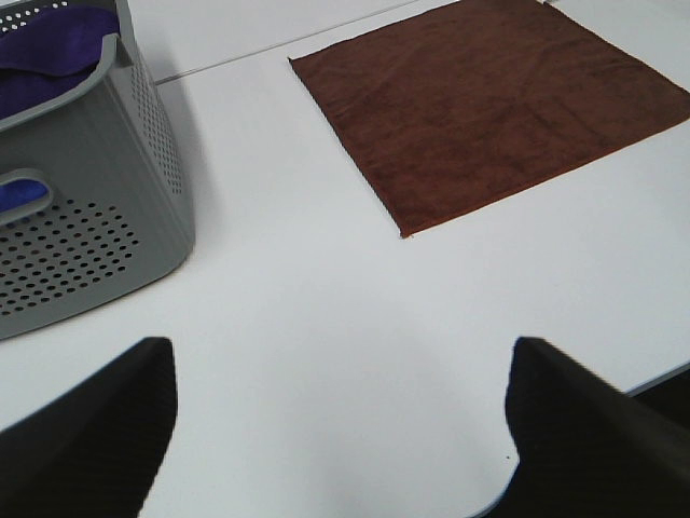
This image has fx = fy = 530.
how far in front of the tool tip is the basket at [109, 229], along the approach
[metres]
0.279

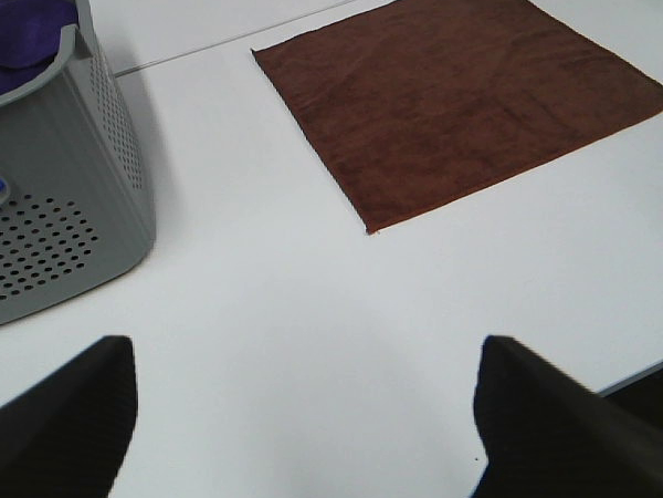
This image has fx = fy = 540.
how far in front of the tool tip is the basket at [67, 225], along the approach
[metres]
0.279

